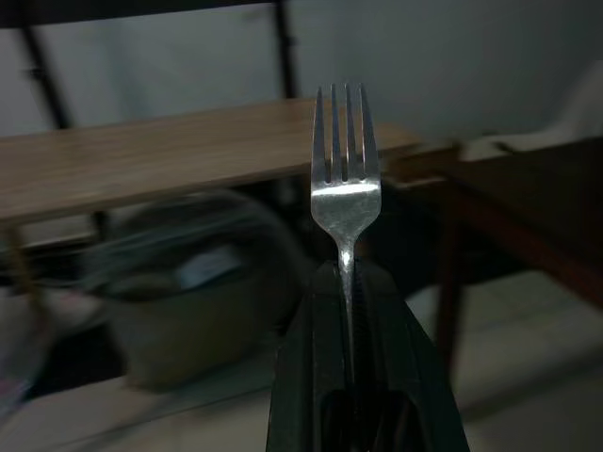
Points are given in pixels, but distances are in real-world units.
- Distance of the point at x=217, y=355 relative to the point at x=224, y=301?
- approximately 158 millimetres
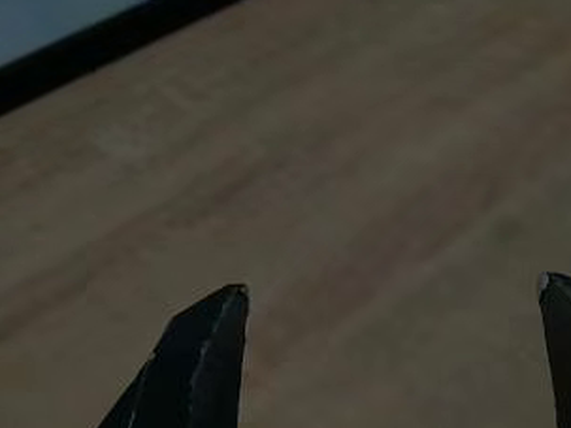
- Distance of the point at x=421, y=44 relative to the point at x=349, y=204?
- approximately 127 millimetres
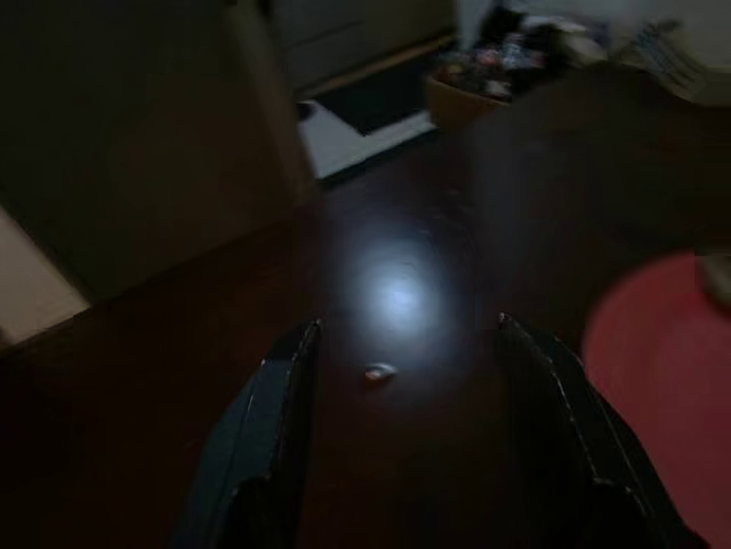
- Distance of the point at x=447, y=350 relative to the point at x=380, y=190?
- approximately 219 millimetres
